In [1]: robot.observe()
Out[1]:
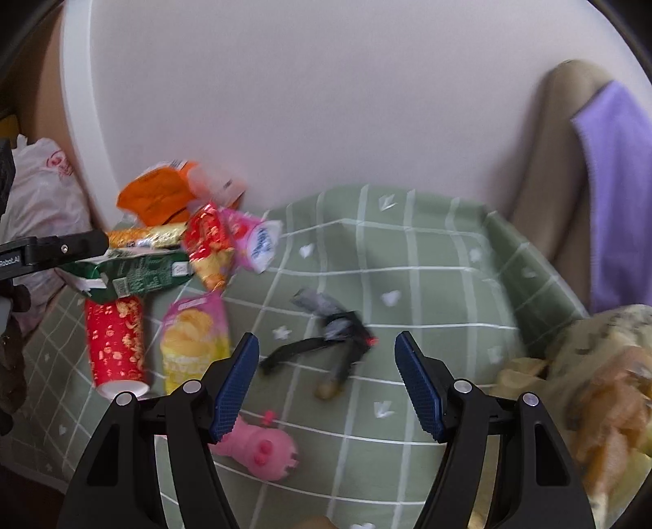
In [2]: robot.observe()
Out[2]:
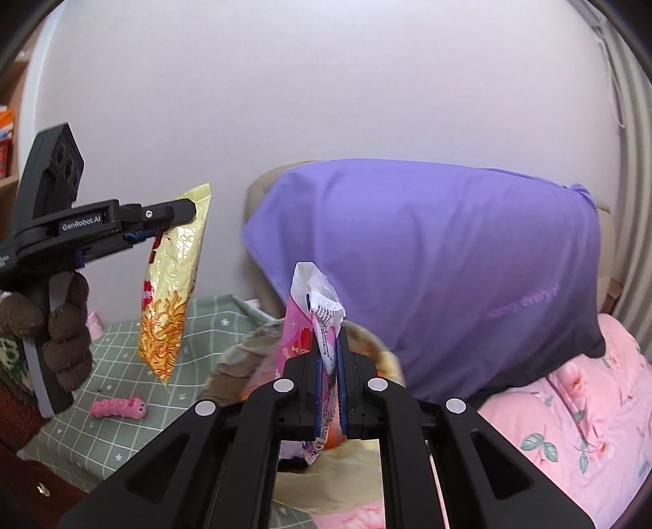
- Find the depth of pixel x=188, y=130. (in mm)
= 345
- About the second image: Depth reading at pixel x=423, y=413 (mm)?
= 70
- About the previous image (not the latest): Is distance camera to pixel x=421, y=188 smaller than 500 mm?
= yes
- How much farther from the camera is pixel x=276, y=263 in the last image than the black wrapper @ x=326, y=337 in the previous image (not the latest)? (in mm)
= 185
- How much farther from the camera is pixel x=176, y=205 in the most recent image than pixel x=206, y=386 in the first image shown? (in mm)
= 79
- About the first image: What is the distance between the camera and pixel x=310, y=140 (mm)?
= 242
